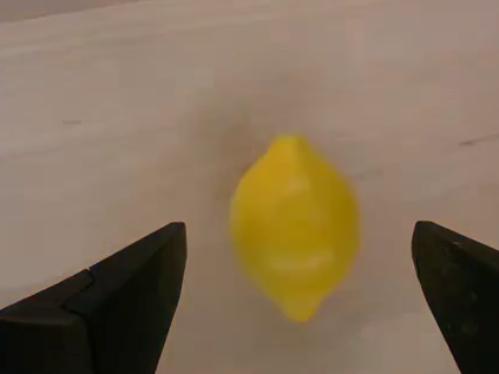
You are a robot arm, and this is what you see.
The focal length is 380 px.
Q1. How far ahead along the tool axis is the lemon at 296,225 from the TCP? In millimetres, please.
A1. 8 mm

